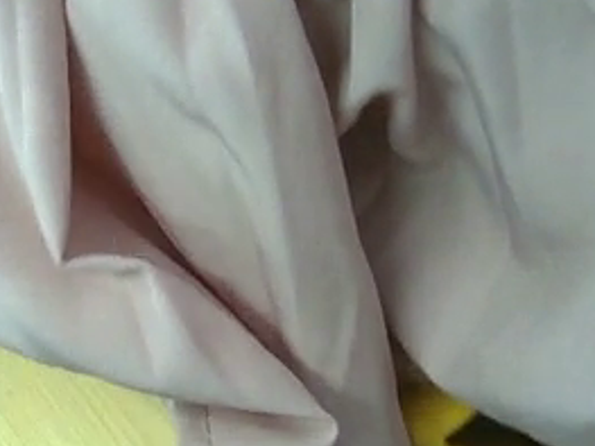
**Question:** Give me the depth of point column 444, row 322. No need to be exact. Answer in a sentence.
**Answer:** The estimated depth of point column 444, row 322 from the camera is 185mm.

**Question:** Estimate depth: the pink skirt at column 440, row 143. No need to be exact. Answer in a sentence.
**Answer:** Seen from the camera, the pink skirt at column 440, row 143 lies at a depth of 180mm.

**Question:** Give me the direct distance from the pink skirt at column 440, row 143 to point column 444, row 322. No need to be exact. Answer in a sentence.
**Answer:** Between the pink skirt at column 440, row 143 and point column 444, row 322, the distance is 32mm.

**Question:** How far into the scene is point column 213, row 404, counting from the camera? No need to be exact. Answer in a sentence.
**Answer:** From the viewpoint of this photo, point column 213, row 404 is 164mm away.

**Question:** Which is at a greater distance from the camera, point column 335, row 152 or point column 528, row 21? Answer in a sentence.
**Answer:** Checking point column 335, row 152 against point column 528, row 21, the farther from the camera turns out to be point column 335, row 152.

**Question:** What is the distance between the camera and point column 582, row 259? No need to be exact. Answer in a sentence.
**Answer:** From the viewpoint of this photo, point column 582, row 259 is 162mm away.

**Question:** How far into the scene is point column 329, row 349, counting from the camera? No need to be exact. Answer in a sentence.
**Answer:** In this image, the depth of point column 329, row 349 is roughly 176mm.

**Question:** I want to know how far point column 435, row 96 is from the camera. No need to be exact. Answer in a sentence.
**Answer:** In this image, the depth of point column 435, row 96 is roughly 169mm.

